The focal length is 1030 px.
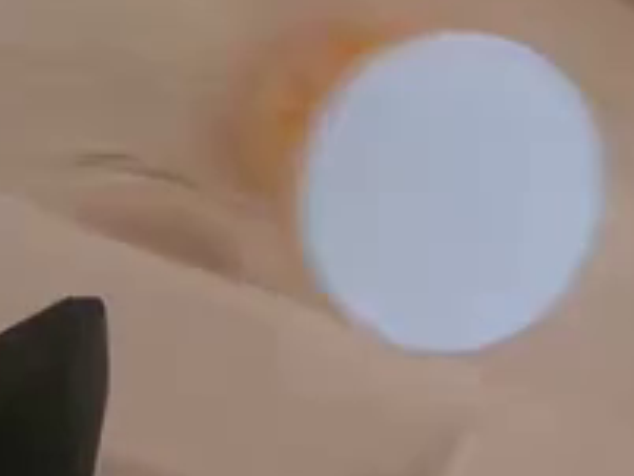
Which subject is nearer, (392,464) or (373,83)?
(373,83)

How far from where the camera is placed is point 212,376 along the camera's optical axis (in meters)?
0.21

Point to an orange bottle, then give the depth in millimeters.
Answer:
[446, 187], 138 millimeters

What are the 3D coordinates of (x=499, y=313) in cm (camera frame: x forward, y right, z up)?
(14.5, 2.6, -1.0)

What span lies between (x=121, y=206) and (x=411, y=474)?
87mm

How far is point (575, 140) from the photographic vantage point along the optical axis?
0.14 m

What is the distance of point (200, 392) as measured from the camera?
21.1 cm

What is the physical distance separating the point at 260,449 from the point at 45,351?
5.19 inches

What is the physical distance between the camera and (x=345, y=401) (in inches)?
8.64

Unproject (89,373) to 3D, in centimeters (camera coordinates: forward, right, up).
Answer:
(10.0, -2.2, -1.3)

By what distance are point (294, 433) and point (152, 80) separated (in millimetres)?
80

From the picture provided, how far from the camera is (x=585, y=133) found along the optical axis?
0.460 ft

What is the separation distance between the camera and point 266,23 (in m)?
0.20

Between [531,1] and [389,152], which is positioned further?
[531,1]

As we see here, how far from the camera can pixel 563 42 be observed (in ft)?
0.69

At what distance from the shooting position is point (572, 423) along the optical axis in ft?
0.77

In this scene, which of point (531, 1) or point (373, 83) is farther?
point (531, 1)
